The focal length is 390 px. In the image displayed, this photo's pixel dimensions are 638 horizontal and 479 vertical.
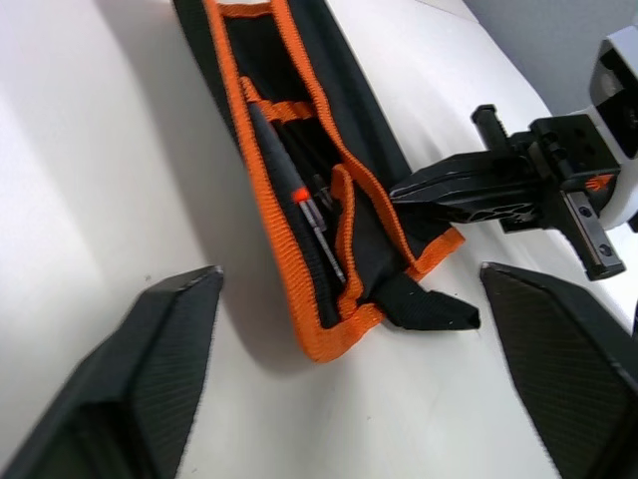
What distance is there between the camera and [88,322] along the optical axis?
93mm

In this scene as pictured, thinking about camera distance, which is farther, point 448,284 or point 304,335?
point 448,284

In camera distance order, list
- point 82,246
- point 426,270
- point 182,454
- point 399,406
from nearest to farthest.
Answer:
point 182,454 → point 82,246 → point 399,406 → point 426,270

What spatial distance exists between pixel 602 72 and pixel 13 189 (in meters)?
0.23

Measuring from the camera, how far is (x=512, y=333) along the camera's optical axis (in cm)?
8.7

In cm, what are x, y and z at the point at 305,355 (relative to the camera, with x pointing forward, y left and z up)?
(12.4, 0.5, -3.7)

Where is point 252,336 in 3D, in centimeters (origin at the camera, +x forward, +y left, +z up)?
(11.6, 2.0, -2.9)

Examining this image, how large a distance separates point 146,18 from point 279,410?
0.511 ft

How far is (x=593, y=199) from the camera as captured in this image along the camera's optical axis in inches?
7.40

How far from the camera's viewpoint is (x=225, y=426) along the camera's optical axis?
0.10m

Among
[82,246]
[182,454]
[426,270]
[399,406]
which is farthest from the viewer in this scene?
[426,270]

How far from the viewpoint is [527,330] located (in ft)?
0.26

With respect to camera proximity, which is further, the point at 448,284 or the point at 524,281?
the point at 448,284

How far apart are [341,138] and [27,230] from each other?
12.5cm

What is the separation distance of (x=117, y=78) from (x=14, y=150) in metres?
0.05

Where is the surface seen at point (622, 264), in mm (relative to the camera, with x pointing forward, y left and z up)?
(168, -131, -12)

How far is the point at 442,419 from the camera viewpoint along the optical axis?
143 mm

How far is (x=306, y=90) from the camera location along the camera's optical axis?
17.3cm

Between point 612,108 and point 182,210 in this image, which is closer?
point 182,210

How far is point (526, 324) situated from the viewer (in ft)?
0.26

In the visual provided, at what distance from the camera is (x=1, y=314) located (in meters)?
0.08

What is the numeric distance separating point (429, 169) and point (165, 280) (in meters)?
0.14
